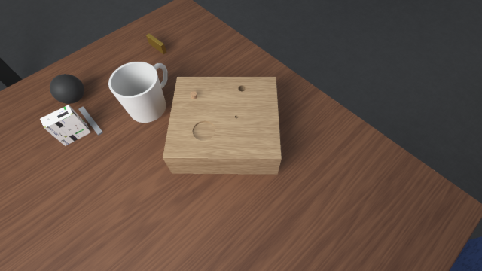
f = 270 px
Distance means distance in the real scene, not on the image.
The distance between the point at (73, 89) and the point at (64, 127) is 101mm.
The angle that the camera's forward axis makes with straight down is 31 degrees.
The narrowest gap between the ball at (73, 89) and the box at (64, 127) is 55mm.
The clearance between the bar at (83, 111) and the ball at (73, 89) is 16mm.
